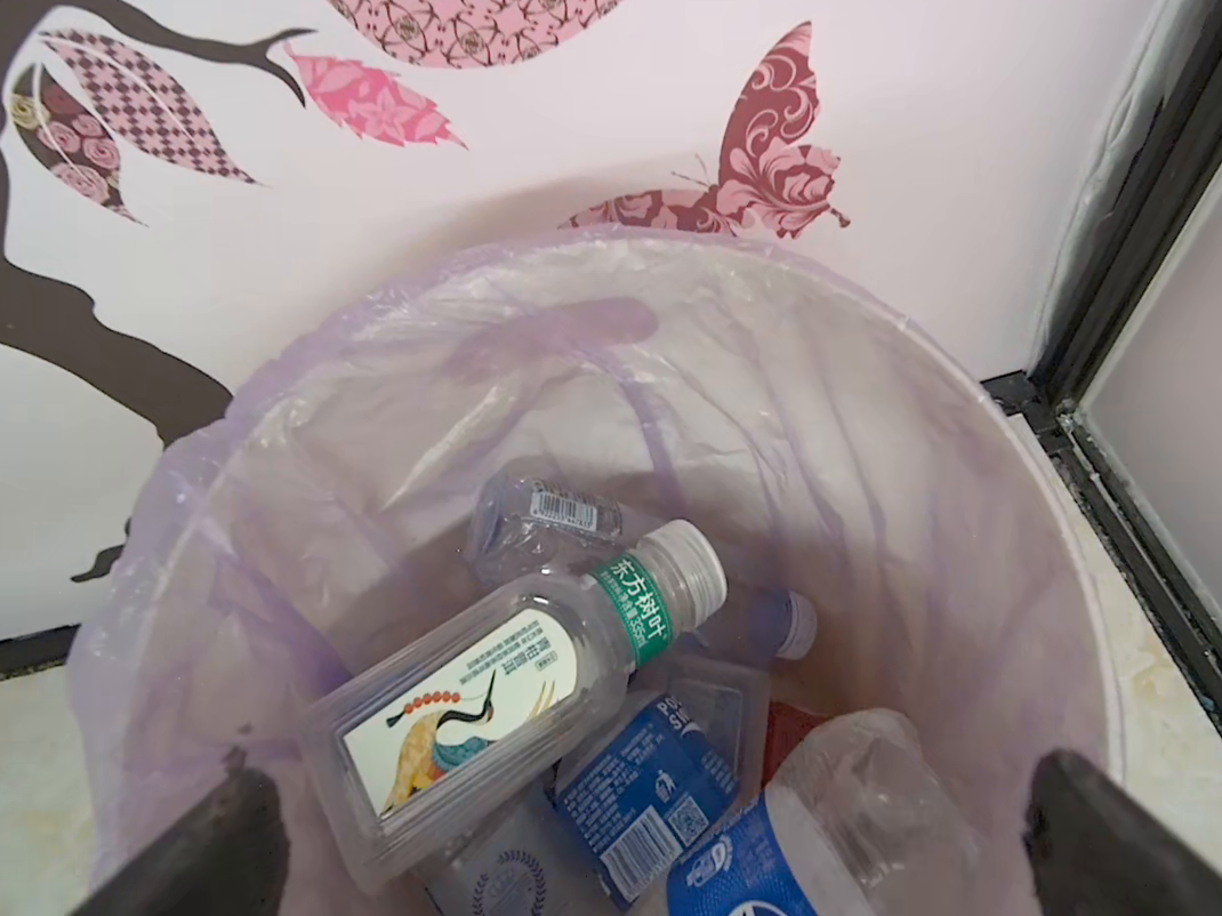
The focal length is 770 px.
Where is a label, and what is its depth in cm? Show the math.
Position in the image: (514, 673)
Endpoints: (436, 670), (488, 747)
Size in the image = √((488 − 436)² + (747 − 670)²) = 93 px
True size ≈ 3.0 cm
Distance from the camera = focal length × true size / size in the image = 770 × 3.0 / 93 = 24.8 cm
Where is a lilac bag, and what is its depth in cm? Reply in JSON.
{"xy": [720, 387], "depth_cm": 32.7}
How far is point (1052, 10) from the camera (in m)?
0.41
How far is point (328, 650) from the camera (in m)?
0.29
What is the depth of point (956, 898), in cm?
20.7
